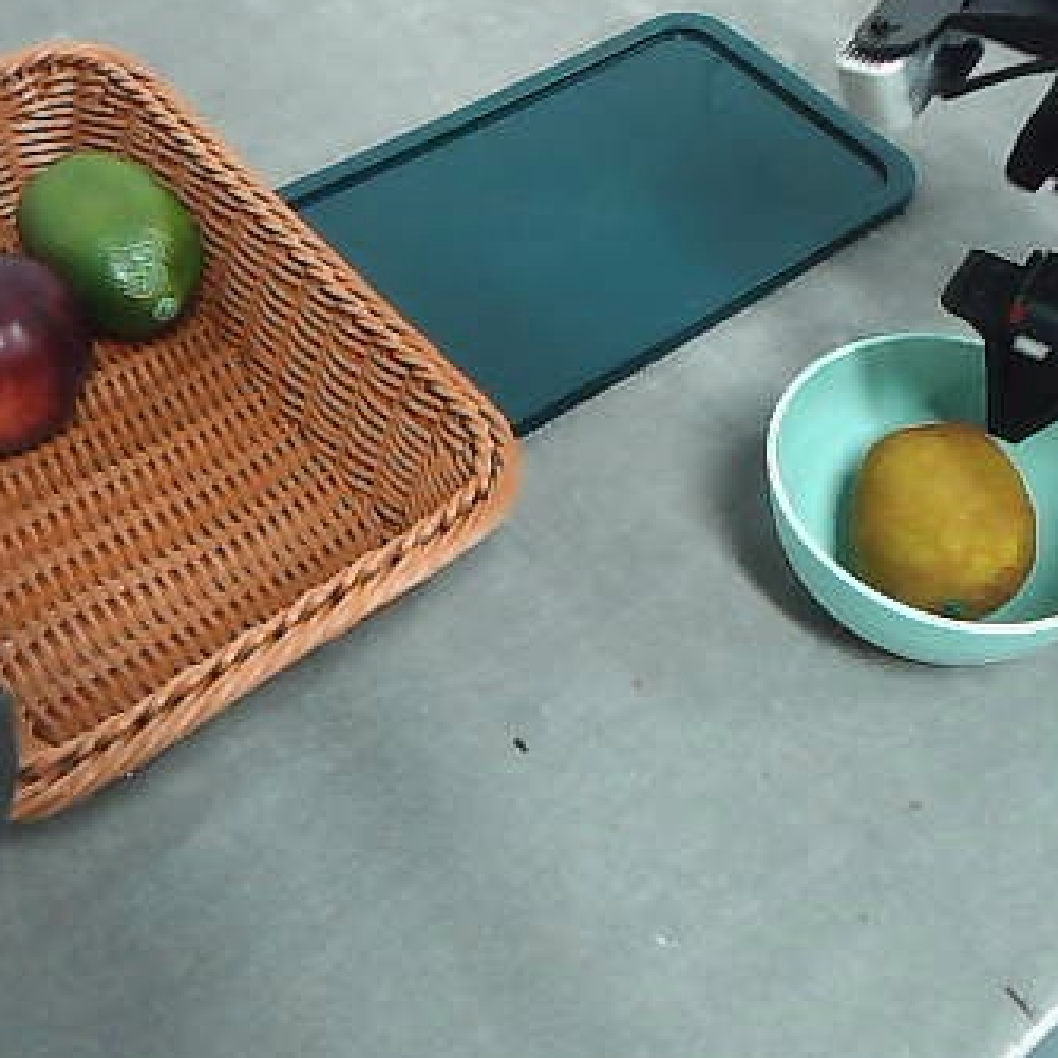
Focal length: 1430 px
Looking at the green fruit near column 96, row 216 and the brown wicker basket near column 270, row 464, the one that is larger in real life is the brown wicker basket.
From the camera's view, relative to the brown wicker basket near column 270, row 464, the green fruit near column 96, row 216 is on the left.
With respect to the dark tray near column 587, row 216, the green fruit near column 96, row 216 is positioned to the left in the frame.
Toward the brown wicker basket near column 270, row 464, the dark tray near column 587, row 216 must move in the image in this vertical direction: down.
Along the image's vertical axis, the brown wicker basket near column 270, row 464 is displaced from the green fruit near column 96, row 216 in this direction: down.
